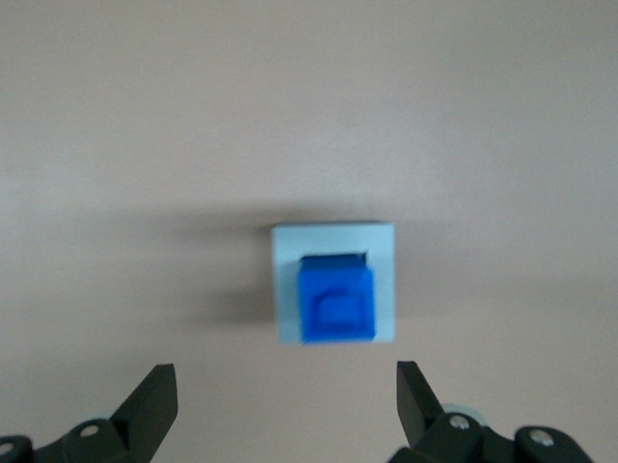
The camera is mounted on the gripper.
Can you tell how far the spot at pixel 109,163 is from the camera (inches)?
14.0 in from the camera.
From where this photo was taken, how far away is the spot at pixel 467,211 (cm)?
Its depth is about 36.0 cm.
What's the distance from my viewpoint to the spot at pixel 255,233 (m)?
Roughly 0.361 m from the viewpoint.
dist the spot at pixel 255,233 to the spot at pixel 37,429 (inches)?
Roughly 11.8 in in a straight line.
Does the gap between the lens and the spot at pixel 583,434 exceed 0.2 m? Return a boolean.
true
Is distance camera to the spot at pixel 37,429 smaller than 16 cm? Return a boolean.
false
